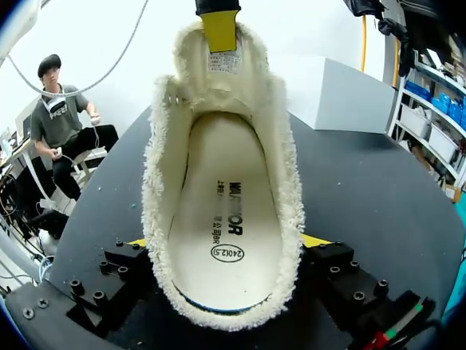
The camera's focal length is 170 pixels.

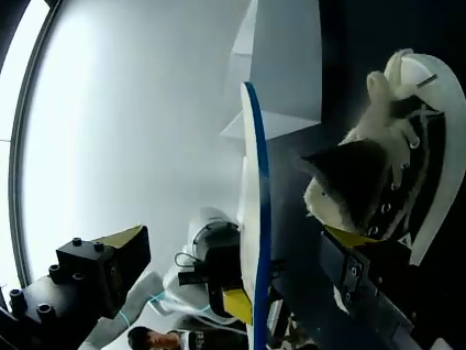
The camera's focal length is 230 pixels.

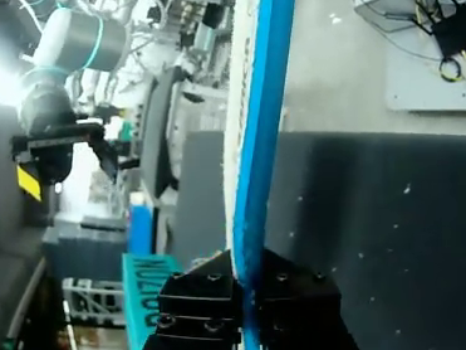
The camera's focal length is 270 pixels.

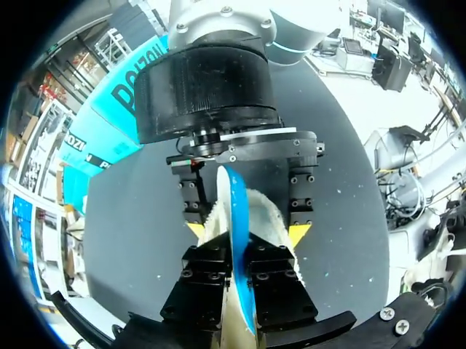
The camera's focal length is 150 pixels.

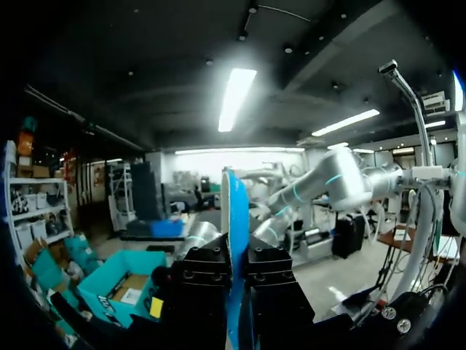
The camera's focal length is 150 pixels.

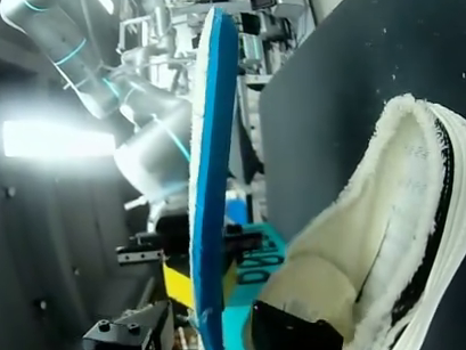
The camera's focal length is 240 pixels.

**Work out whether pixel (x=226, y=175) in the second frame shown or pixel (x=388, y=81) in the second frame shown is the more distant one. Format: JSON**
{"answer": "pixel (x=226, y=175) in the second frame shown"}

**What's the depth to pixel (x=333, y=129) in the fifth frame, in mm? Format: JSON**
{"answer_mm": 3540}

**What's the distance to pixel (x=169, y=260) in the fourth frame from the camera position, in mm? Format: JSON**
{"answer_mm": 175}

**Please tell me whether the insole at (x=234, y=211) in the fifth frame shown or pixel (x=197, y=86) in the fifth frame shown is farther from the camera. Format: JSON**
{"answer": "pixel (x=197, y=86) in the fifth frame shown"}

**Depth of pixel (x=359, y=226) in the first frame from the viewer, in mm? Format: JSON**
{"answer_mm": 119}

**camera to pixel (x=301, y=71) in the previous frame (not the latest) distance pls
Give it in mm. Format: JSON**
{"answer_mm": 1662}

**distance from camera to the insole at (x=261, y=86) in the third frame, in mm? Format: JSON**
{"answer_mm": 65}

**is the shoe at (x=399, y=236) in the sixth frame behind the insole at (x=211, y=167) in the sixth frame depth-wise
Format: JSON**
{"answer": true}

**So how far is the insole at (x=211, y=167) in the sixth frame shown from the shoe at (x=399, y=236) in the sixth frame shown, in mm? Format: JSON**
{"answer_mm": 169}

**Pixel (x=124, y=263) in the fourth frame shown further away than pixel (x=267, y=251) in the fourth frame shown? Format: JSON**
{"answer": true}

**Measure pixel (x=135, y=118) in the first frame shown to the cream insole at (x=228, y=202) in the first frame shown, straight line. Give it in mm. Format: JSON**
{"answer_mm": 1655}

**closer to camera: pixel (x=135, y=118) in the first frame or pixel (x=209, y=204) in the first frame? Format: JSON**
{"answer": "pixel (x=209, y=204) in the first frame"}

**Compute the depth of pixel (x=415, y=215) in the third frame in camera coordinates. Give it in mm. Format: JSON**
{"answer_mm": 157}

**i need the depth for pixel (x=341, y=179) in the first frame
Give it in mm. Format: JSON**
{"answer_mm": 172}

